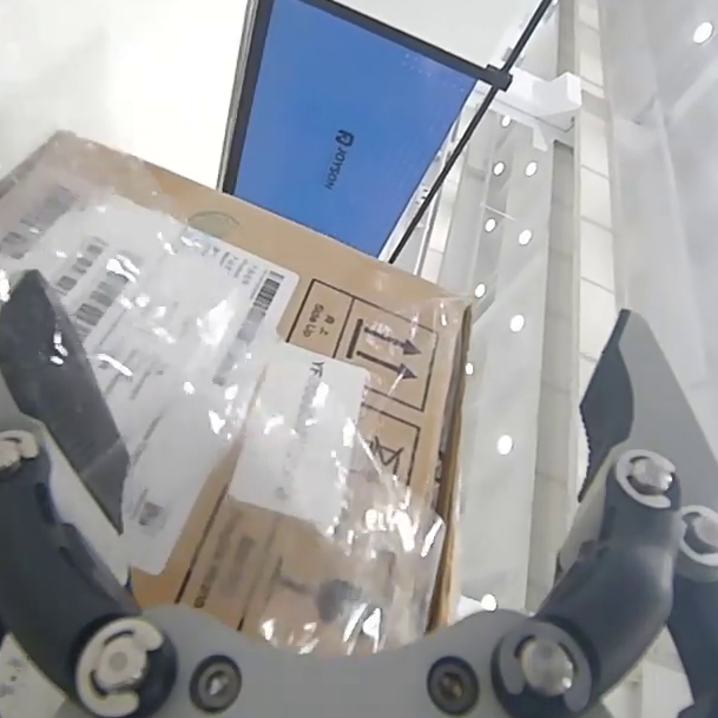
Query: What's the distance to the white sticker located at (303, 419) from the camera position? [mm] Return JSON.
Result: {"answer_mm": 161}
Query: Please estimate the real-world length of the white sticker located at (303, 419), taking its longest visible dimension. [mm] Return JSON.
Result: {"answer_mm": 48}
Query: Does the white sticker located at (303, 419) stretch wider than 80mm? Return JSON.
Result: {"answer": false}
